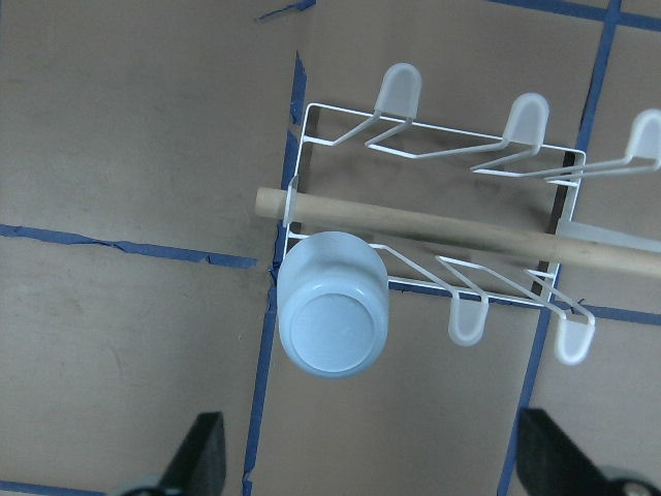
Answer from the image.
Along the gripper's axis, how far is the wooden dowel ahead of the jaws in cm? 6.6 cm
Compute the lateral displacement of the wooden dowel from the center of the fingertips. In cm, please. 1.0 cm left
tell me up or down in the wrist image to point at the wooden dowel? up
